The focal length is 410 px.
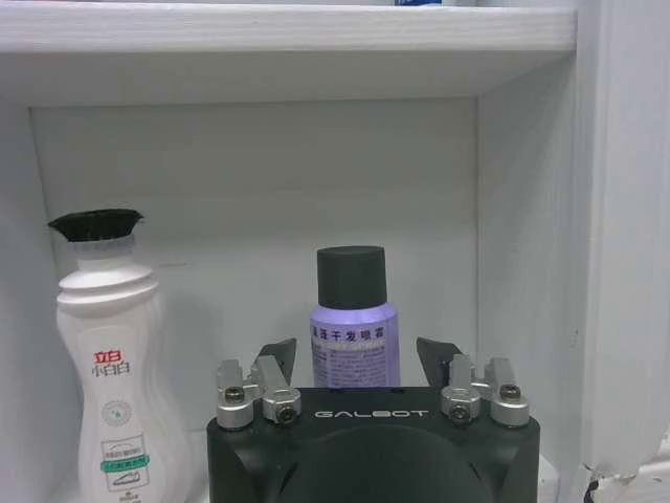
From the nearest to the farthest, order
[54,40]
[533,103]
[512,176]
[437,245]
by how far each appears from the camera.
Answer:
[54,40], [533,103], [512,176], [437,245]

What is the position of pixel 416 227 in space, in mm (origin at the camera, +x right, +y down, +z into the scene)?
(53, -20, 275)

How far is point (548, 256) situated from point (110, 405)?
0.217 meters

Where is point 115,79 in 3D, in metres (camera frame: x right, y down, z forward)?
(-0.100, -0.081, 0.185)

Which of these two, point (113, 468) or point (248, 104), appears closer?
point (113, 468)

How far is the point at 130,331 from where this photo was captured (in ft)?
0.557

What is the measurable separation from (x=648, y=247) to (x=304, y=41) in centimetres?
16.9

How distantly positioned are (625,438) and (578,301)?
0.068m

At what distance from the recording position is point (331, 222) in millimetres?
265

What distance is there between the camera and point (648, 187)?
172 millimetres

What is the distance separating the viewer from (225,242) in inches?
10.11

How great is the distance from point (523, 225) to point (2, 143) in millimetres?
274

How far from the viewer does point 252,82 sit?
204mm

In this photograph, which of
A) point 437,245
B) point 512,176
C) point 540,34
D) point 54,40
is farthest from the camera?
point 437,245

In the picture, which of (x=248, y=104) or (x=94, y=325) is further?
(x=248, y=104)

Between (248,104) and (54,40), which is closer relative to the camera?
(54,40)

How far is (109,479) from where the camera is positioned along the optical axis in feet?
0.588

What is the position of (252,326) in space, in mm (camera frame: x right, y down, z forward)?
(-54, 45, 269)

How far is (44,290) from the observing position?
227mm

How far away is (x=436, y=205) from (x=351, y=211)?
5.8 centimetres

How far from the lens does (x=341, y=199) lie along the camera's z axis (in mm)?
264

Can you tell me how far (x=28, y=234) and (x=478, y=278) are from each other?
0.273 m

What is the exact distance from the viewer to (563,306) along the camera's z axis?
19.8 centimetres
